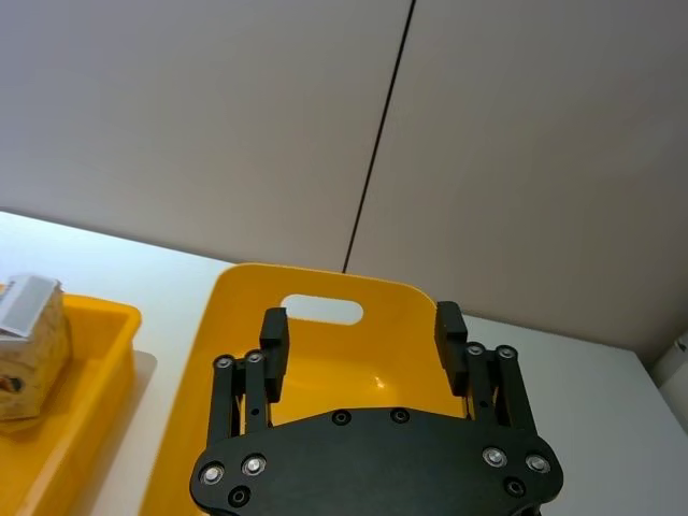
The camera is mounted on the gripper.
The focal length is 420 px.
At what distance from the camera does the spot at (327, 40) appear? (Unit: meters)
0.391 meters

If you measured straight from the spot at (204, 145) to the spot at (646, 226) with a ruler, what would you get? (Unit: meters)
0.499 meters

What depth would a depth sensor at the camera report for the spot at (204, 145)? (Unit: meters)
0.470 meters

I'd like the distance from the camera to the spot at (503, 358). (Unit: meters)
0.150 meters

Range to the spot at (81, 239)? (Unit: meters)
0.523 meters

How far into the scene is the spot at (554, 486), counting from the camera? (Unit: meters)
0.100 meters

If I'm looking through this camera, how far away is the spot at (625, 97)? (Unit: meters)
0.380 meters

